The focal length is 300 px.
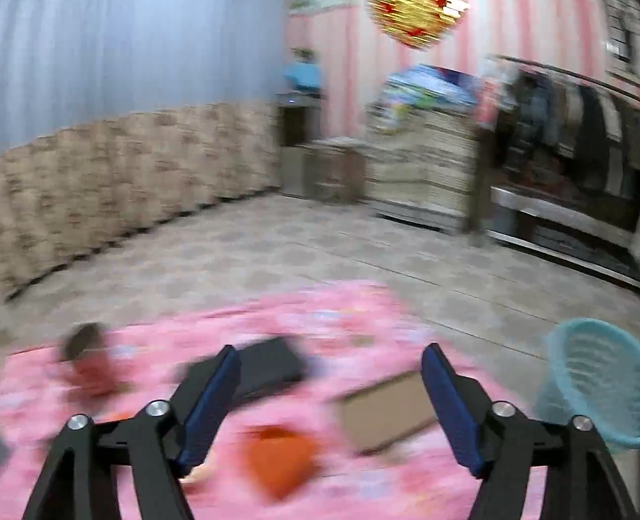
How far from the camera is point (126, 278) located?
58.18 inches

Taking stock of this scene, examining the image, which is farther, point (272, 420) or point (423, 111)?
point (423, 111)

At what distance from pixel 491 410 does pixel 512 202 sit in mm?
2094

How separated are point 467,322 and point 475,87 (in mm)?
1682

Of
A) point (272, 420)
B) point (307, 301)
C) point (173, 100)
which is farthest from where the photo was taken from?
point (173, 100)

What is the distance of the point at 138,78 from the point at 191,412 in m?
2.50

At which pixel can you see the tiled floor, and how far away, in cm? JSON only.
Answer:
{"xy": [329, 255], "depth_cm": 170.9}

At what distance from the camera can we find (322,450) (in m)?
0.24

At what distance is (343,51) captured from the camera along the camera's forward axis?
7.648ft

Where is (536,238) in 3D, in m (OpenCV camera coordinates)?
(1.478, -0.163, 1.670)

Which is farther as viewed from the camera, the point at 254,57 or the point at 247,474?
the point at 254,57

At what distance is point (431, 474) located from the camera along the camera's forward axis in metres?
0.20

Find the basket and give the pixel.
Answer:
(608, 386)

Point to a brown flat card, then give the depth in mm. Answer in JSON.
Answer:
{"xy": [385, 414], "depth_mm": 271}

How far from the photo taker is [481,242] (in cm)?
189.4

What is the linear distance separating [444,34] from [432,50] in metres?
0.19

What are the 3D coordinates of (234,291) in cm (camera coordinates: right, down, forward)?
(-40.1, 14.3, 136.6)

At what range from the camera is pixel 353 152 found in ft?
8.31

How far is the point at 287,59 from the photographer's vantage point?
2.65 m

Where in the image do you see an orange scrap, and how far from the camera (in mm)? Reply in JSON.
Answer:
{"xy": [278, 458], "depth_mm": 211}

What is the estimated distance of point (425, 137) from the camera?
1.83 metres

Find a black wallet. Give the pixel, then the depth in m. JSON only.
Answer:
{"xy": [271, 364], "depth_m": 0.326}
